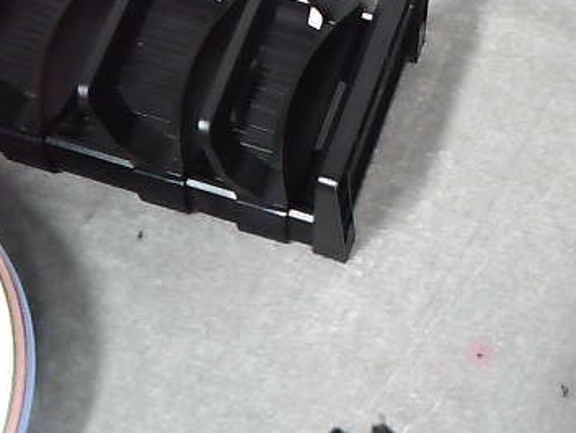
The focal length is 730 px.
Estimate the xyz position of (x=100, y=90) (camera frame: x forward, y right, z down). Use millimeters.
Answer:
(284, -68, -46)

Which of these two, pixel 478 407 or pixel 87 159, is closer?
pixel 478 407

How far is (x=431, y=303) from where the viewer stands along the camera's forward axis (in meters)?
0.313

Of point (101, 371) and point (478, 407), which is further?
point (101, 371)

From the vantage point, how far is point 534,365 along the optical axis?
0.298 metres

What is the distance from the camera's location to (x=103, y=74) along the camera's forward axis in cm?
28.3

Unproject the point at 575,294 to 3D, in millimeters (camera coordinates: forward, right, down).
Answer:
(307, 124, 34)

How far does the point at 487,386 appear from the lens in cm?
29.7

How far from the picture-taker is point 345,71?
1.109ft

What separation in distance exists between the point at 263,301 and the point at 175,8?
151mm

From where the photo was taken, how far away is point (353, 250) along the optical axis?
0.326 meters

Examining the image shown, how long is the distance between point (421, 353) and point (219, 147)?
12.0 cm

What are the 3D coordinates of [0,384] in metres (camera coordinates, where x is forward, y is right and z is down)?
(0.298, -0.112, 0.067)

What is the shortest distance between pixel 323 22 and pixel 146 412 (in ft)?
0.622

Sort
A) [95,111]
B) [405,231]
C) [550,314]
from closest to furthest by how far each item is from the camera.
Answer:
[95,111], [550,314], [405,231]

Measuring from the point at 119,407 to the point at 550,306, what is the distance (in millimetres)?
188

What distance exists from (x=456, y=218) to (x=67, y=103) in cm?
18.3

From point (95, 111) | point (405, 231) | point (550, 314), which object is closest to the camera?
point (95, 111)

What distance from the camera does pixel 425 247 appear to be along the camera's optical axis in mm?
323

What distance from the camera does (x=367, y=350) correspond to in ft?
1.012

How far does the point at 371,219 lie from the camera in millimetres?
331

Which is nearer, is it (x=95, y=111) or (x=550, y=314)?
(x=95, y=111)
